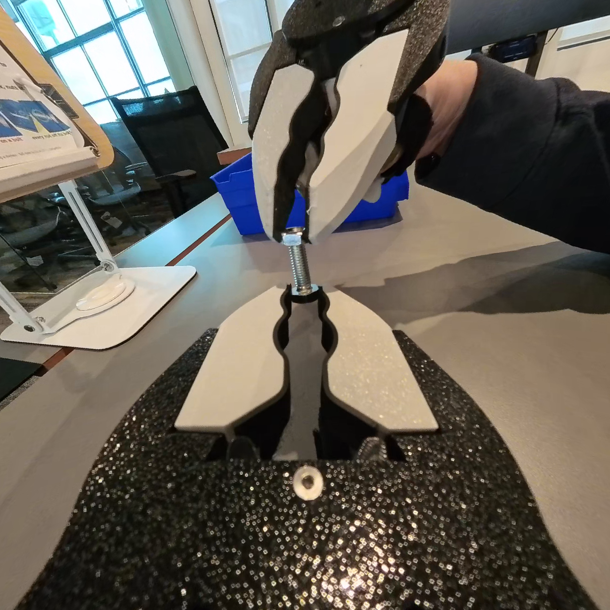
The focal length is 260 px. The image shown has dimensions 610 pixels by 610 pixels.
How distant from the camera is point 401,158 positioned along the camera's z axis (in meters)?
0.132

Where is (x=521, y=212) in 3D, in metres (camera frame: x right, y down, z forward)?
(0.169, -0.072, 0.200)

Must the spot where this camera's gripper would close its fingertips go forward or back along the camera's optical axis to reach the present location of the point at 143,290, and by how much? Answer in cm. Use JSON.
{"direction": "forward", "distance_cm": 21.7}

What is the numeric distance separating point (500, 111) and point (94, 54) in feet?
19.169

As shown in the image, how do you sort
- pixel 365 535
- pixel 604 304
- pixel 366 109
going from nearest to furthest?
pixel 365 535
pixel 366 109
pixel 604 304

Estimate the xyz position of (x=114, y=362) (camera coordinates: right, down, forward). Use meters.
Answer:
(-0.190, 0.058, 0.256)

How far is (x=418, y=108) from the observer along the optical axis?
119 millimetres

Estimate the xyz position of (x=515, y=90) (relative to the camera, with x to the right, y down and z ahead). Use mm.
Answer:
(132, -135, 161)

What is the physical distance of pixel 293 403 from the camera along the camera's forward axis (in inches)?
7.31

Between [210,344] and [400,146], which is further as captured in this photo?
[400,146]

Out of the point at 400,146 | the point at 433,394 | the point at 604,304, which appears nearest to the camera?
the point at 433,394

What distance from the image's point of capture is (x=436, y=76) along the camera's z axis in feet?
0.486

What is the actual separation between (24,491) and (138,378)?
0.092 m

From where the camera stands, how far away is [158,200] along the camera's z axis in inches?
123.58

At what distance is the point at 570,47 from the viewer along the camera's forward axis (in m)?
2.501

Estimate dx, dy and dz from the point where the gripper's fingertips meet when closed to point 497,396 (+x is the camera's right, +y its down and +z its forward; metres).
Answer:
(0.123, 0.067, 0.020)

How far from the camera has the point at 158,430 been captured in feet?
0.204

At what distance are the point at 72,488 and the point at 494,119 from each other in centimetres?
36.5

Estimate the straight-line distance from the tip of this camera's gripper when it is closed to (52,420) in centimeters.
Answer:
24.6

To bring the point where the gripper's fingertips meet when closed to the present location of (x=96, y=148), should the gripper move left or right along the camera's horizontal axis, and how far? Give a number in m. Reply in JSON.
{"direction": "left", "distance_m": 0.274}

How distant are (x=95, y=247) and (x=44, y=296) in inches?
97.85

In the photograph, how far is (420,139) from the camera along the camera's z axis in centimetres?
13.0

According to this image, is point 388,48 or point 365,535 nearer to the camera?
point 365,535

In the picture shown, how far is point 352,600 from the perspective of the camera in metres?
0.037

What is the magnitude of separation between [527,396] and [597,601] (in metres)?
0.088

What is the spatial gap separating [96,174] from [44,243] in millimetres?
1038

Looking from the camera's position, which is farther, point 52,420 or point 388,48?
point 52,420
